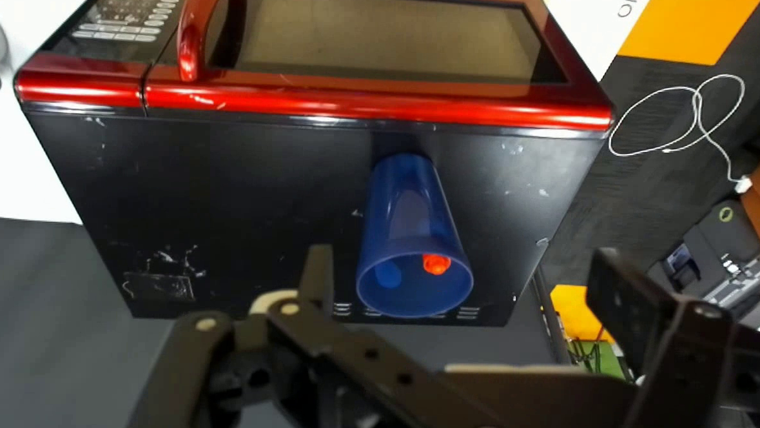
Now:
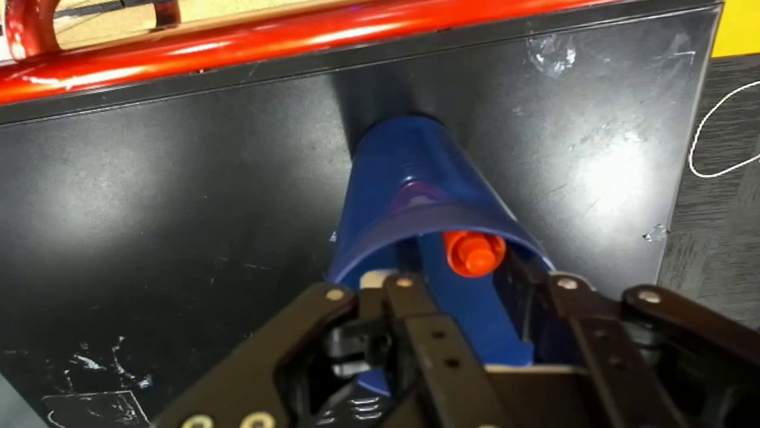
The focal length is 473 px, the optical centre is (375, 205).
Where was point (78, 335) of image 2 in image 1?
[166, 240]
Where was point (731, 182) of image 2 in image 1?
[635, 162]
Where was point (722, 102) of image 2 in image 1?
[648, 97]
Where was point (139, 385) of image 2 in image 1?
[196, 274]
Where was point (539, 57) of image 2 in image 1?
[503, 145]
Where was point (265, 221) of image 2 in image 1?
[316, 197]
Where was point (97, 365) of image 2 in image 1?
[171, 259]
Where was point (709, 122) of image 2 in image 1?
[633, 112]
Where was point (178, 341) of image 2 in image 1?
[232, 254]
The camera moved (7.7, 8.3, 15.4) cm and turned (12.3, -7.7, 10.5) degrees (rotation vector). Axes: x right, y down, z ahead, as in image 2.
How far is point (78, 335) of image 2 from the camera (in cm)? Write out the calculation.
In image 1: (166, 240)
Lens distortion: small
Without the rotation = (166, 240) rotated by (-12.3, 7.7, -10.5) degrees = (249, 373)
Shift in x = 249 − 78 = 171 px
Pixels from centre = 249 − 375 = -126 px
Depth = (focal length × move right − pixels from centre × move ahead) / shift = (473 × 7.7 − (-126) × 15.4) / 171 = (3642.1 − (-1940.4)) / 171 = 5582.5 / 171 = 32.6 cm
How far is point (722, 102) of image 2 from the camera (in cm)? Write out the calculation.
In image 1: (648, 97)
Lens distortion: small
Without the rotation = (648, 97) rotated by (-12.3, 7.7, -10.5) degrees = (710, 139)
Shift in y = 139 − 102 = 37 px
Pixels from centre = 139 − 205 = -66 px
Depth = (focal length × move down − pixels from centre × move ahead) / shift = (473 × 8.3 − (-66) × 15.4) / 37 = (3925.9 − (-1016.4)) / 37 = 4942.3 / 37 = 133.6 cm
